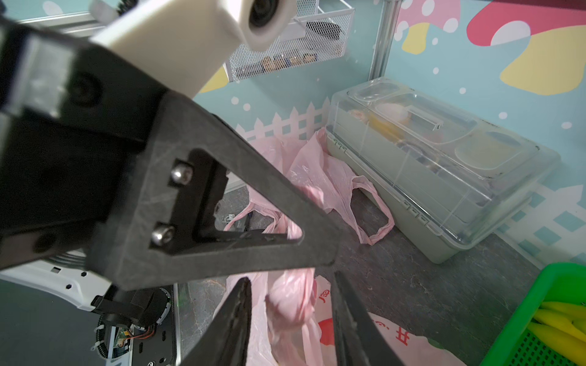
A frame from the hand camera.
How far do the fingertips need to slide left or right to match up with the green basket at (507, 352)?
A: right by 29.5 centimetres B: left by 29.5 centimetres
A
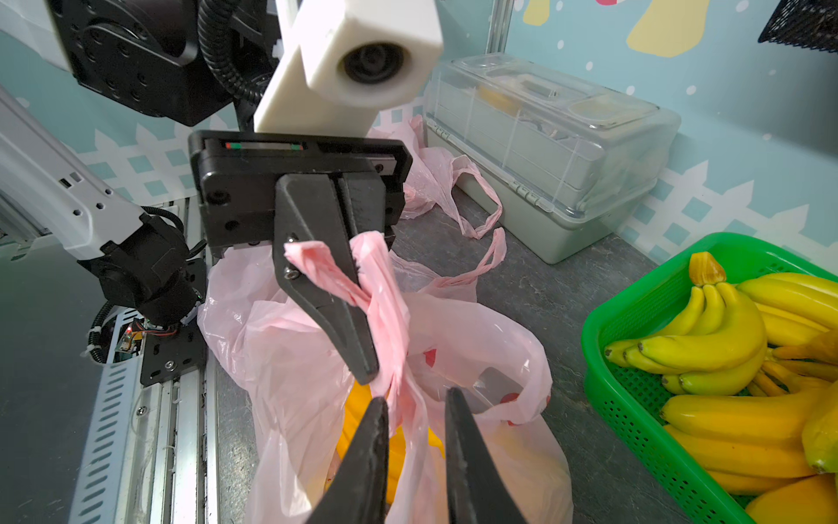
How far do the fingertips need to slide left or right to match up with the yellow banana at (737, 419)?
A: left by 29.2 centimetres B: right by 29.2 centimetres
B
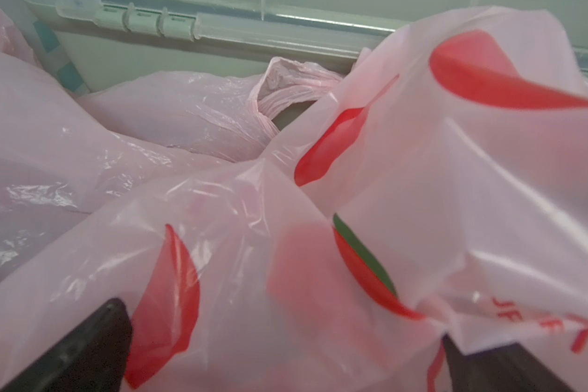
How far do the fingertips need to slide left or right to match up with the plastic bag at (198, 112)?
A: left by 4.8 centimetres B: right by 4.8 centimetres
A
